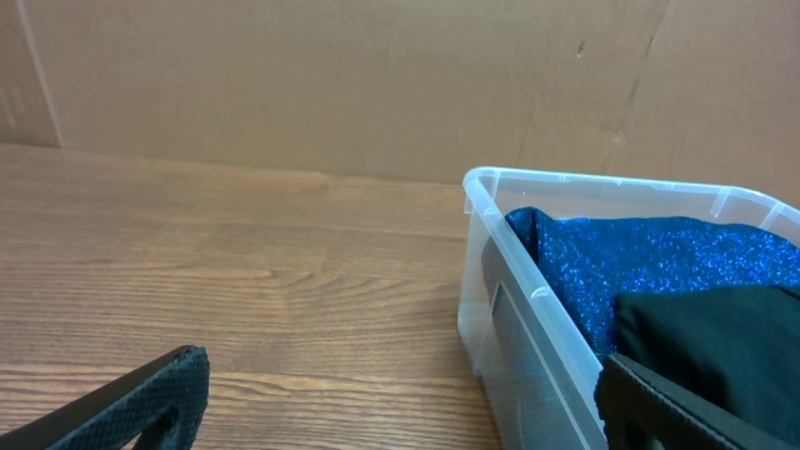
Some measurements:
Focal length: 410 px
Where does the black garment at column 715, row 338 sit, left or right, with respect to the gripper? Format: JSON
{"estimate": "right"}

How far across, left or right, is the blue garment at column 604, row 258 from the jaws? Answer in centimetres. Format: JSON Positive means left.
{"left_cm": -11.6}

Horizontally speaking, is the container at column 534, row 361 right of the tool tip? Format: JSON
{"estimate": true}

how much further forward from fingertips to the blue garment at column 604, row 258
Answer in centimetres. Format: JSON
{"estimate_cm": 12.9}

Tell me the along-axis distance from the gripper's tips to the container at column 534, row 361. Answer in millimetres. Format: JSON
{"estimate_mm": 80}

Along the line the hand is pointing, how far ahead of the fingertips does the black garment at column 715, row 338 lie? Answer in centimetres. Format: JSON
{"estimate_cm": 5.8}

